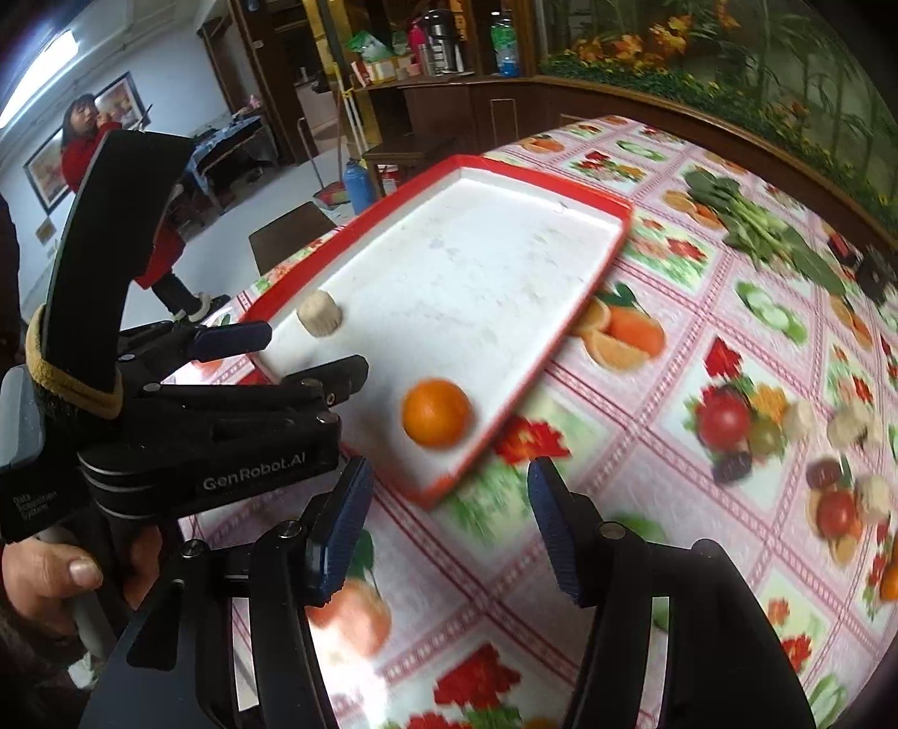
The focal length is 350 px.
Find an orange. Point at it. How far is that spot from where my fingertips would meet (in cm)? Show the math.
Where the fingertips would meet: at (449, 468), depth ≈ 12.9 cm
Orange: at (435, 406), depth ≈ 16.3 cm
Forward = object depth - fingertip depth = 16.3 - 12.9 = 3.4 cm
Right of the fingertips ≈ -0.6 cm
Down from the fingertips ≈ -2.1 cm
Distance = √(forward² + right² + down²) = √(3.4² + (-0.6)² + (-2.1)²) = 4.0 cm
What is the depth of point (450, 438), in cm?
16.7
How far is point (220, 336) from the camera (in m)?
0.161
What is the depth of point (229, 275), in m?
1.772
